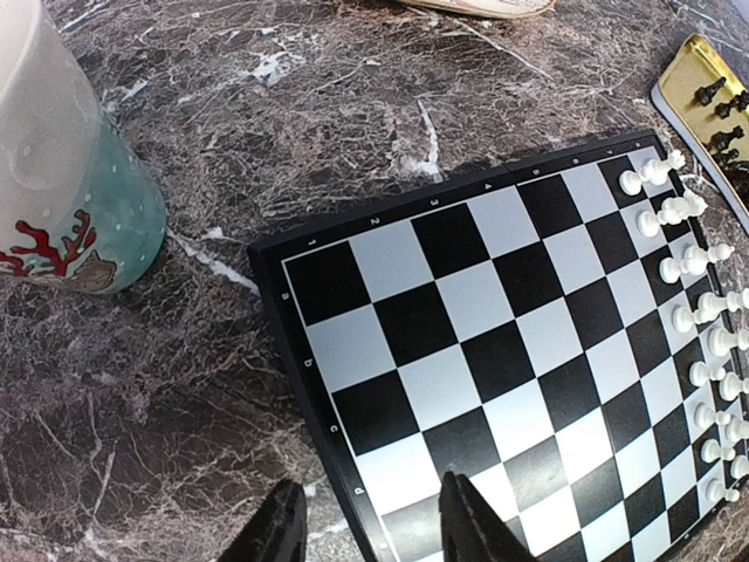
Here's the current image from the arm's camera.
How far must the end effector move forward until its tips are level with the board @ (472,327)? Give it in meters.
About 0.098 m.
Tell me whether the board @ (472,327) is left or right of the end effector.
Right.
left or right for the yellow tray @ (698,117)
Right.
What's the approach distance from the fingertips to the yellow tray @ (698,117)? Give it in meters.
About 0.217 m.
